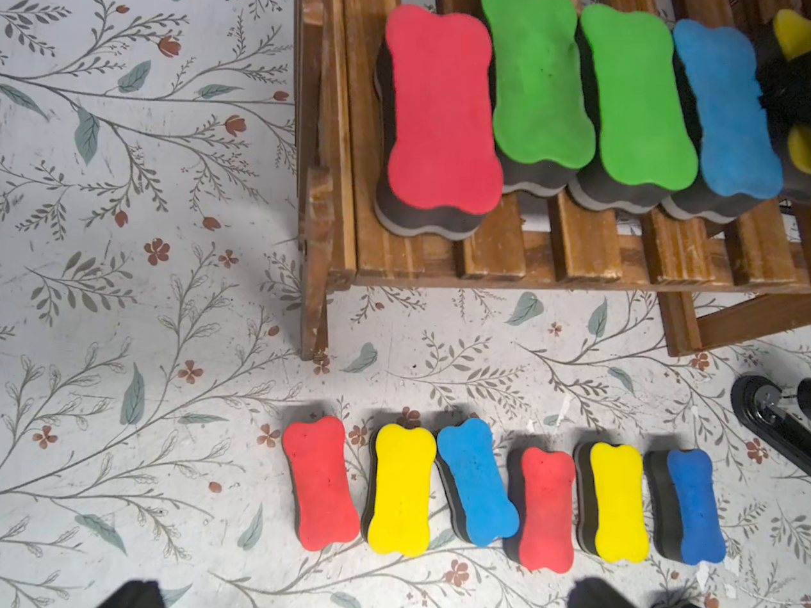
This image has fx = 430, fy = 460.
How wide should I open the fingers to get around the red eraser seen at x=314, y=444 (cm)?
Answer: 3.1 cm
